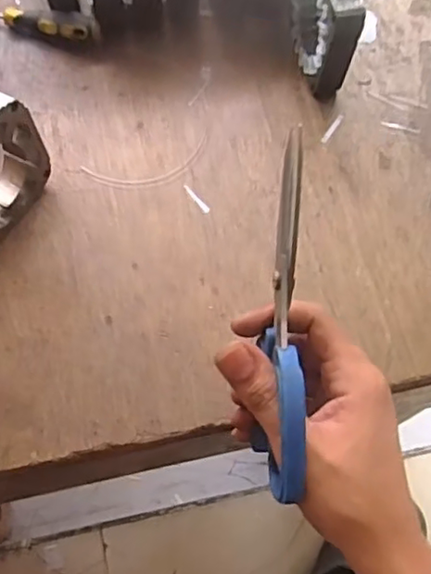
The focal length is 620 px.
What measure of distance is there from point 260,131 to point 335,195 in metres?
0.07

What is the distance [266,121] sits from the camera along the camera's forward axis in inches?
18.63

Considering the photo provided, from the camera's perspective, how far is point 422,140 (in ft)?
1.57

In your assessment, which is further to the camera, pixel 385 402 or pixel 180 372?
pixel 180 372

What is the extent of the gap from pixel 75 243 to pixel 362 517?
0.26 metres

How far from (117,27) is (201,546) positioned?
62.8 centimetres

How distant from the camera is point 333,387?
314mm

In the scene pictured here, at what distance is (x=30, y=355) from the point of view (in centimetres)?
39.0

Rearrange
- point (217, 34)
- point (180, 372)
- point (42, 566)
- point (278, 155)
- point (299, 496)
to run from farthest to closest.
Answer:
point (42, 566) → point (217, 34) → point (278, 155) → point (180, 372) → point (299, 496)

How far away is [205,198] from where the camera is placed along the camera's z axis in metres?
0.44

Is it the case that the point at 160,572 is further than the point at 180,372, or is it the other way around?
the point at 160,572

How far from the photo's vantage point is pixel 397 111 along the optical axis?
48.4 centimetres

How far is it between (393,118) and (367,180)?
0.06 metres

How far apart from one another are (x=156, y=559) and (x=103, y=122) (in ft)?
1.92

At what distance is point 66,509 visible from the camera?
95.3cm

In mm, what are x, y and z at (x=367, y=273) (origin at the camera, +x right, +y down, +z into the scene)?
(103, -8, 434)

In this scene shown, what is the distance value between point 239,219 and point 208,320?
3.10 inches

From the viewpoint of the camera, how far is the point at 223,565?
0.79 meters

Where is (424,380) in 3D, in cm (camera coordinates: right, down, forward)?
(13.3, 6.1, 40.4)

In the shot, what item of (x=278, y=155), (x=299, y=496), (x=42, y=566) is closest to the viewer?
(x=299, y=496)

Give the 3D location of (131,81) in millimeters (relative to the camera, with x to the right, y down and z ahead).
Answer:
(-66, -157, 484)

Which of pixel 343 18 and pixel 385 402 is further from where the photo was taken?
pixel 343 18

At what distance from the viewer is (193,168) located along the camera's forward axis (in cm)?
45.3
